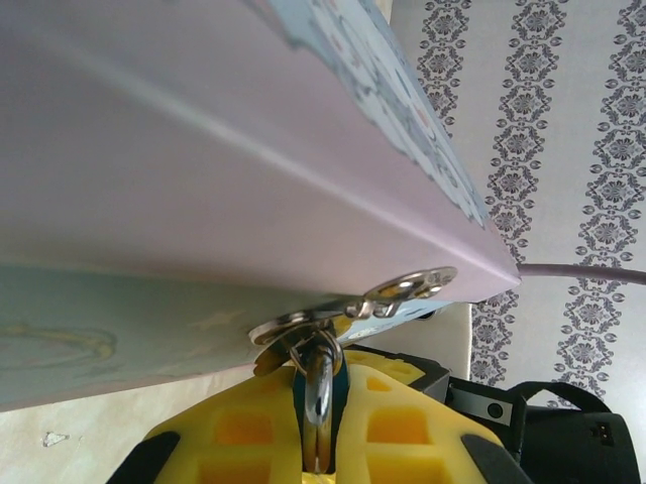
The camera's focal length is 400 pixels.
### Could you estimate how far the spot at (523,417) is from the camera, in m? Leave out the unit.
0.162

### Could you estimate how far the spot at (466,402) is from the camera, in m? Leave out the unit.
0.170

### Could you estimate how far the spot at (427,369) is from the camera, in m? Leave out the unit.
0.153

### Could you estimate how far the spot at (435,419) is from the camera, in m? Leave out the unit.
0.068

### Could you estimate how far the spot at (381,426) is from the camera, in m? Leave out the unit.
0.071

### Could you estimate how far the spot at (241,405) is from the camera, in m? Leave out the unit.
0.072

